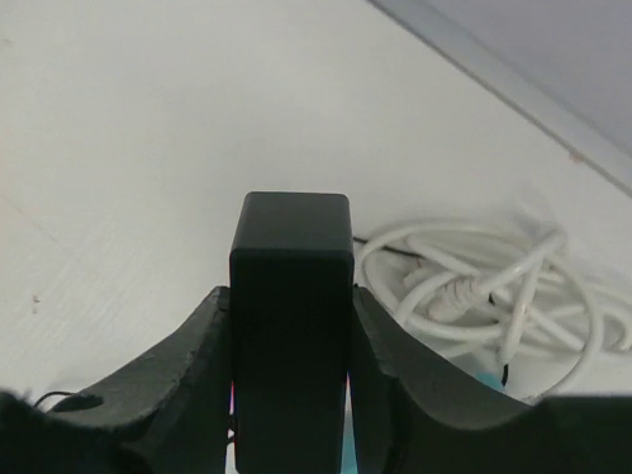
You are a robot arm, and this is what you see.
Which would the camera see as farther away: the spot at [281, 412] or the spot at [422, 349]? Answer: The spot at [281, 412]
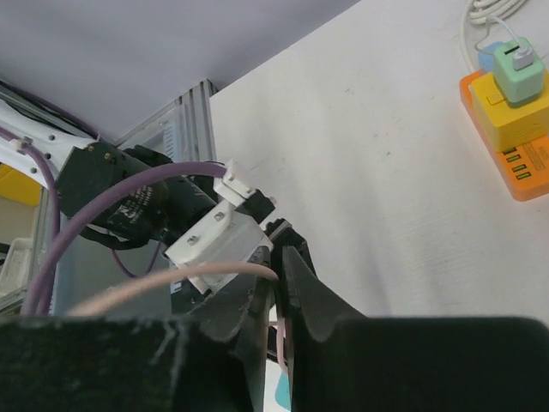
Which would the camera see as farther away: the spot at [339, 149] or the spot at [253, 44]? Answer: The spot at [253, 44]
